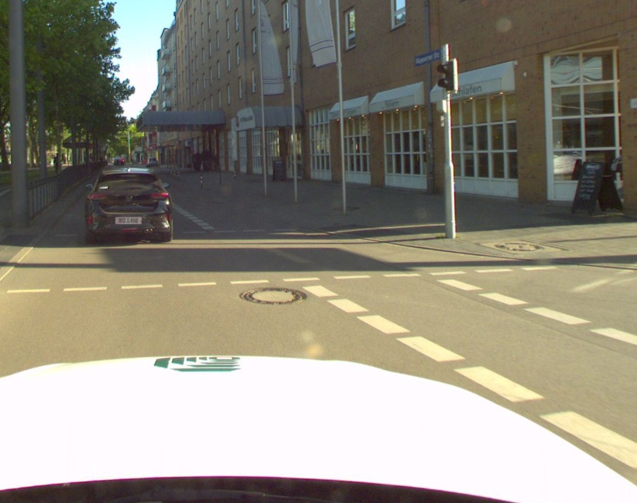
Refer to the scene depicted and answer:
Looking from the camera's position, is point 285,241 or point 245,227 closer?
point 285,241

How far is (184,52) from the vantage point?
67712mm

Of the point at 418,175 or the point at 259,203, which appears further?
the point at 418,175

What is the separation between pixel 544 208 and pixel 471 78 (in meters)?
4.38

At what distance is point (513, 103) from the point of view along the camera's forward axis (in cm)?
1571

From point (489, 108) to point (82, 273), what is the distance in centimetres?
1320

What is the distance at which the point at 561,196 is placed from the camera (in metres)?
14.9

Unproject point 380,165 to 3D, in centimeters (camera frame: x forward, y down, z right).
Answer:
(2183, -340, 227)

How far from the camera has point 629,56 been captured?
12274 mm

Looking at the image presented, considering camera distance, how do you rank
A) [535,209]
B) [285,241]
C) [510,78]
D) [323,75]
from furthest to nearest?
1. [323,75]
2. [510,78]
3. [535,209]
4. [285,241]

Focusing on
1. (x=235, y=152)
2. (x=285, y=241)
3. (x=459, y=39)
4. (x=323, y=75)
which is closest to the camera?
(x=285, y=241)

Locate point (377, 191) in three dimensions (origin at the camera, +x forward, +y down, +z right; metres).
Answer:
(19.49, -2.11, 1.87)

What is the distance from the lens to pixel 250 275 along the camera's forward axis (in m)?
7.09

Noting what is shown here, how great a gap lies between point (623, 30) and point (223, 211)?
405 inches

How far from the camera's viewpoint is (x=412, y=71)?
19.0m

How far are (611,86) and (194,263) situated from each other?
1166 centimetres

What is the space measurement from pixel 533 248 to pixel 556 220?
3.20 meters

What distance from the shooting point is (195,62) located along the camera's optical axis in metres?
58.9

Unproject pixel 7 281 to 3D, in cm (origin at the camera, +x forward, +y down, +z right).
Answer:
(620, 45, -396)

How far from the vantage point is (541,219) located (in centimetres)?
1263

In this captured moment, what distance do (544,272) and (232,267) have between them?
13.6 feet

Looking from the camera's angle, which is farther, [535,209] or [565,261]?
[535,209]

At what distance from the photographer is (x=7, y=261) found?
7.31 m
